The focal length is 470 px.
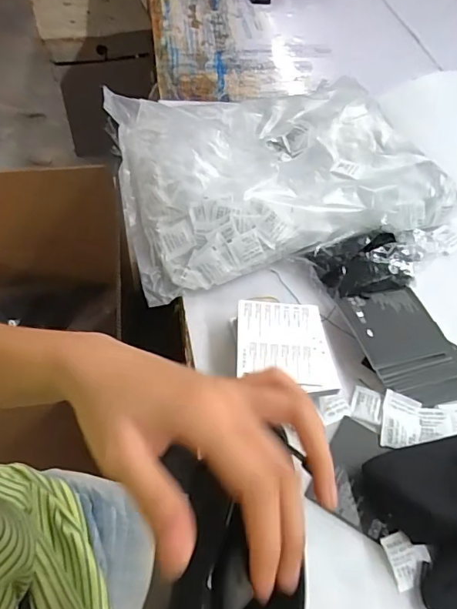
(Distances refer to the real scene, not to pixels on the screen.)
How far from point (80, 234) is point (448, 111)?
0.833 m

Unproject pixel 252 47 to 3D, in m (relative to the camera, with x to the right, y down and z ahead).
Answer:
(0.054, -0.597, 1.061)

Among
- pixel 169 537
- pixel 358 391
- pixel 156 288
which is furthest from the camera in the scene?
pixel 156 288

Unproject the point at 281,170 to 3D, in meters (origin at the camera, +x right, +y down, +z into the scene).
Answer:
(0.070, -0.182, 0.623)

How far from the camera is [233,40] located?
105.4cm

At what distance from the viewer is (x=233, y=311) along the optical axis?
2.005 feet

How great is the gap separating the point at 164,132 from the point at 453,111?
622mm

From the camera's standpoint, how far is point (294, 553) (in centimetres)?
21.2

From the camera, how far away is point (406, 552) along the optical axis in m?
0.430

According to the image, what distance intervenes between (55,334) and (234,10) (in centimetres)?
114.6

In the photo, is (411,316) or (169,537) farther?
(411,316)

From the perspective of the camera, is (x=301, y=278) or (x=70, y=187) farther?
(x=70, y=187)

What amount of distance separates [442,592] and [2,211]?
1.053 meters

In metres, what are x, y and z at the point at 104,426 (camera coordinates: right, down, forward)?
(-0.057, 0.056, 0.215)

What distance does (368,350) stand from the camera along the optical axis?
21.12 inches

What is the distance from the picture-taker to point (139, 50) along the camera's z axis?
1640mm

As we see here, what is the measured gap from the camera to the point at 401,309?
1.853ft

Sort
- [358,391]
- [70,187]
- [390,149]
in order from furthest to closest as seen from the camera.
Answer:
[70,187] > [390,149] > [358,391]

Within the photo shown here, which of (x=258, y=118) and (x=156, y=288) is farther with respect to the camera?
(x=258, y=118)

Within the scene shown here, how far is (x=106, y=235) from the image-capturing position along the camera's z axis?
1.085 meters

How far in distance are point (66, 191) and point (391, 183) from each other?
2.219 ft

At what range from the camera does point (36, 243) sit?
3.621 feet

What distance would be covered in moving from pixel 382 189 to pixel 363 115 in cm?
20.5
